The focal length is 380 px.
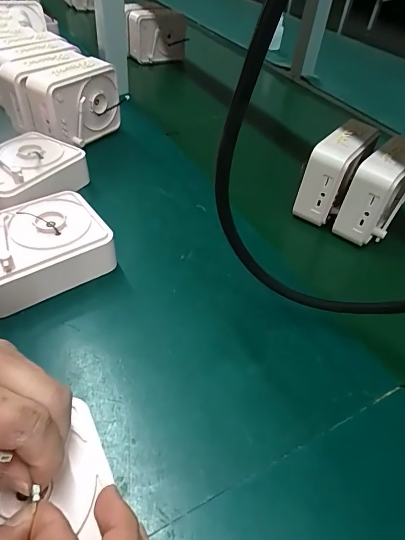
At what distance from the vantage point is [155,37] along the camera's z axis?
2.677ft

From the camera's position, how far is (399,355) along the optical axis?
341mm

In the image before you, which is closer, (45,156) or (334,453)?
(334,453)

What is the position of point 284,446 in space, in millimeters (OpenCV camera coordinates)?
(58, 126, 269)

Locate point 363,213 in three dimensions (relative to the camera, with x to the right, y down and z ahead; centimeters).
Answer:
(17.9, -6.3, 41.9)

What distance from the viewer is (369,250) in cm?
45.7

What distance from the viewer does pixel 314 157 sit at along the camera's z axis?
1.390ft

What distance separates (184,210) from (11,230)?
0.655ft

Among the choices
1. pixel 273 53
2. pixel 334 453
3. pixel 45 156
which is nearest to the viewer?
pixel 334 453

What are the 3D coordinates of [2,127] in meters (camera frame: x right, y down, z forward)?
(-0.348, -0.248, 0.656)

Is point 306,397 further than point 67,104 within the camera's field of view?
No

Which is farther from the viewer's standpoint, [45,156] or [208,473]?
[45,156]

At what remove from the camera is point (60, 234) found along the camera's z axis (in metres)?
0.354

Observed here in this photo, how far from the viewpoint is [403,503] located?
25.4 centimetres

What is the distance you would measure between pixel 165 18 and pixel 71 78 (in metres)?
0.434

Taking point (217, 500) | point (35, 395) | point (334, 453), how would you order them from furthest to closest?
point (334, 453), point (217, 500), point (35, 395)

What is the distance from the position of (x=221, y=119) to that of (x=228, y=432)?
0.602m

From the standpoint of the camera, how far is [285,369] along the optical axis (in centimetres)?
31.1

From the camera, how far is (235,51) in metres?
1.051

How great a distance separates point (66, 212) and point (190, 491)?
272 millimetres

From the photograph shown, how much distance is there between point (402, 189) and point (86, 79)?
412mm

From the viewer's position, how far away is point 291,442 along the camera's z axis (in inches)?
10.70

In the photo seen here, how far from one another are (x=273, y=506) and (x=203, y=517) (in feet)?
0.150
